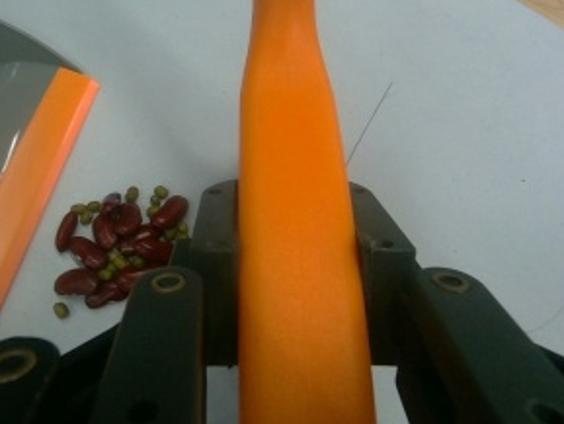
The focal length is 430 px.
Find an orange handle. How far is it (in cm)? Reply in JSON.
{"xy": [305, 344], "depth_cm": 7.1}
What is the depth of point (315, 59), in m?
0.113
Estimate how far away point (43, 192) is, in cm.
15.3
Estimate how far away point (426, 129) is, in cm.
18.0
